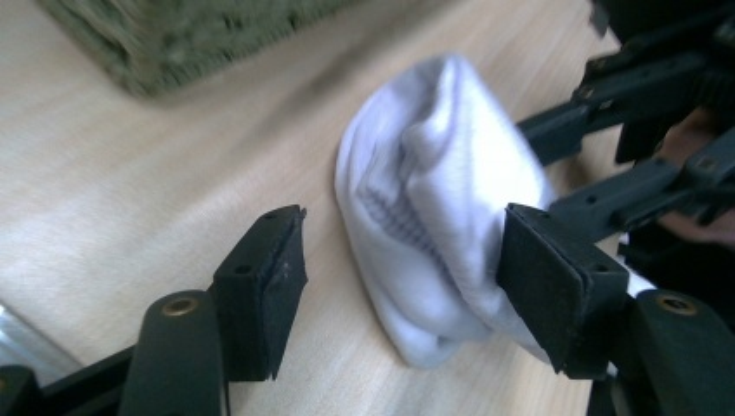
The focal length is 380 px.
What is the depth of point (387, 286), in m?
0.11
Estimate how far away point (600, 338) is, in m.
0.07
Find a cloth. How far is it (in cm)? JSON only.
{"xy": [442, 198], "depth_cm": 9.5}
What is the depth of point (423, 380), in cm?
12.2
